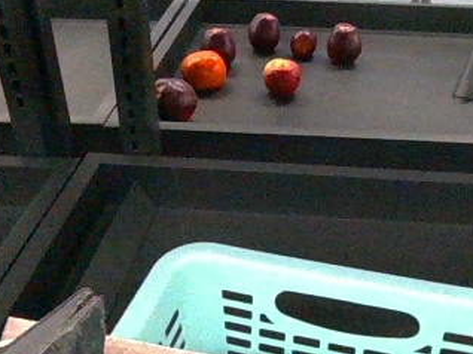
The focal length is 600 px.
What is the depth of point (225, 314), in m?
0.48
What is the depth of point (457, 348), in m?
0.43
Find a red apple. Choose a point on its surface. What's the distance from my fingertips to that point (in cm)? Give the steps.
Where the fingertips would meet: pixel (341, 307), depth ≈ 10.2 cm
Red apple: pixel (281, 72), depth ≈ 119.8 cm
Ahead = object depth - fingertip depth = 119.8 - 10.2 = 109.6 cm
Right of the fingertips ≈ -2.3 cm
Down from the fingertips ≈ -24.2 cm
Total distance = √(ahead² + right² + down²) = √(109.6² + (-2.3)² + (-24.2)²) = 112.3 cm
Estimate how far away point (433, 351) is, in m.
0.44
